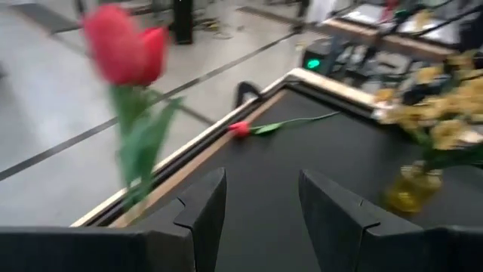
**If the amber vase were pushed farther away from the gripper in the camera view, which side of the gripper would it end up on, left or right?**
right

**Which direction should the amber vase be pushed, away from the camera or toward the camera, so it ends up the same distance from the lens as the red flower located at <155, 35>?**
toward the camera

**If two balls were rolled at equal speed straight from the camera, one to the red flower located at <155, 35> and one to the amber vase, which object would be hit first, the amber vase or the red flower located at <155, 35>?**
the red flower

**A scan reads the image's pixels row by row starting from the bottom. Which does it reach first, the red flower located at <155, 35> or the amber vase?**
the amber vase

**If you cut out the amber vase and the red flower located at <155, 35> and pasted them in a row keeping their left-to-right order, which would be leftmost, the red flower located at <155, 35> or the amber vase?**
the red flower

